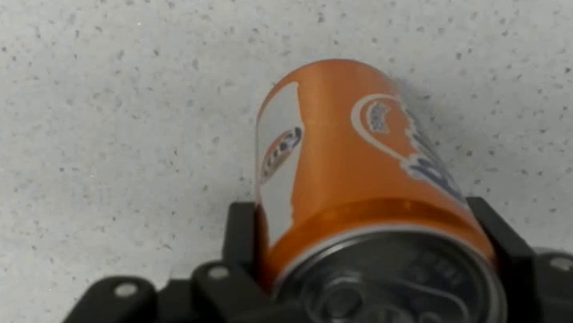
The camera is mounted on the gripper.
Question: Relative to the can at x=343, y=144, how far back does the spot at x=42, y=57 sit, in m?
Answer: 0.073 m.

Question: From the camera, how far is the spot at x=284, y=111, in m?
Answer: 0.187 m.

Question: how far away is the spot at x=532, y=129 from the camera in this shot
Give it in m.
Answer: 0.256 m.

Question: Along the viewing direction, how far away is the spot at x=210, y=179, in m?
Answer: 0.257 m.

